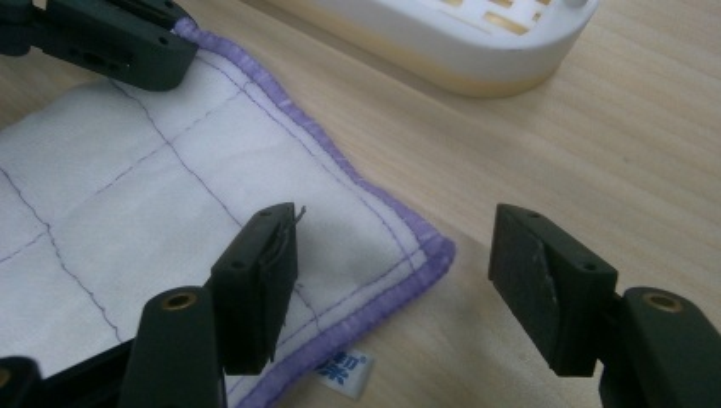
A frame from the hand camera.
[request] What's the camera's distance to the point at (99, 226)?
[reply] 10.7 centimetres.
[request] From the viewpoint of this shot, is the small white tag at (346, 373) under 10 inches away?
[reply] Yep.
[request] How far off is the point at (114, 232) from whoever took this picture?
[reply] 10.5 centimetres.
